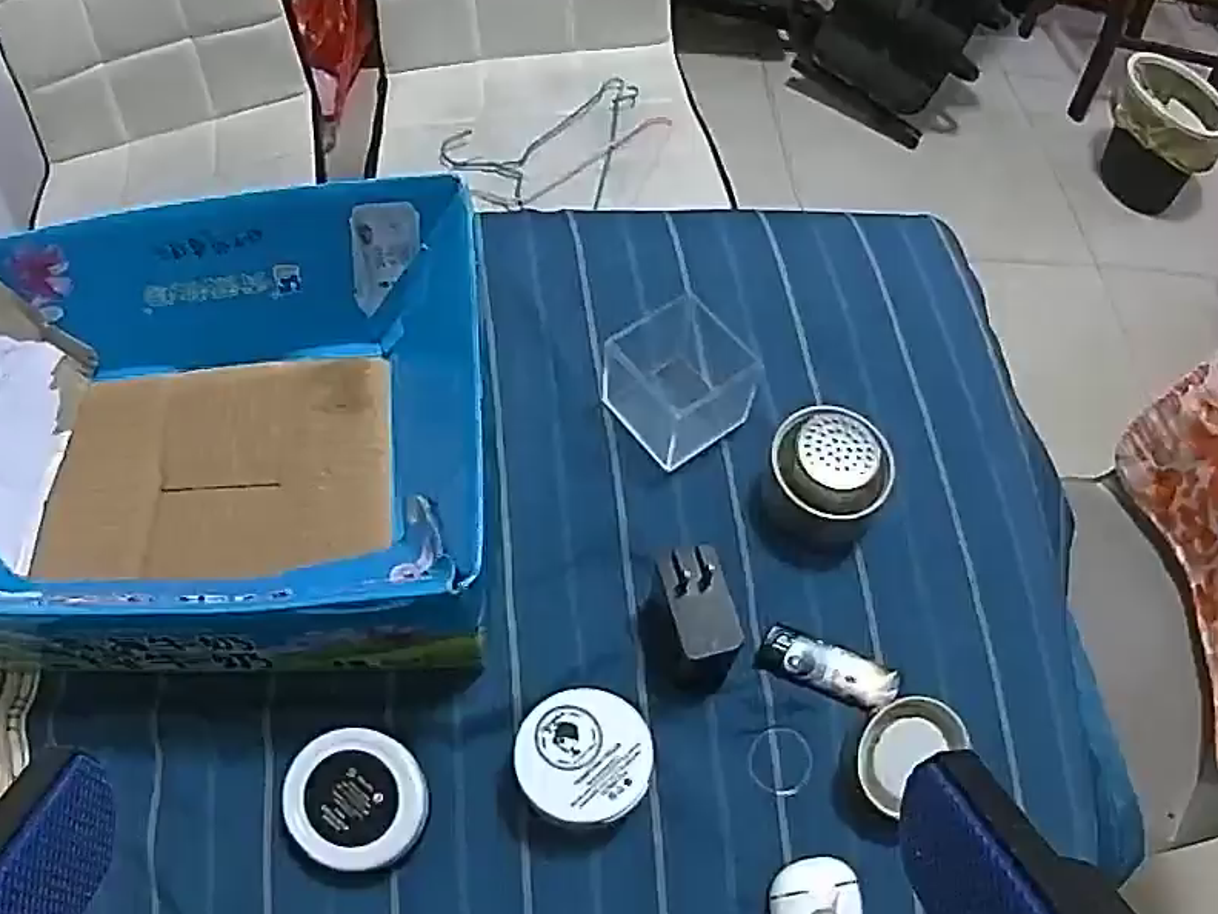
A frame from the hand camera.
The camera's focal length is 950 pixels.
A curtain drawn across the picture starting from the right side would cover which first, the black charger at (697, 614) or the tape roll at (897, 743)?
=> the tape roll
If I poke the left side of the black-and-white round disc at (354, 800), as seen in the image, does it move closer to the black charger at (697, 614)?
=> yes
Knock the tape roll at (897, 743) into the black-and-white round disc at (354, 800): which way does the black-and-white round disc at (354, 800) go on camera, left or right?
=> left
To tow the metal strainer cup at (832, 465) further from the centre of the photo, which side of it should the rope be tied to, left or right?
=> right
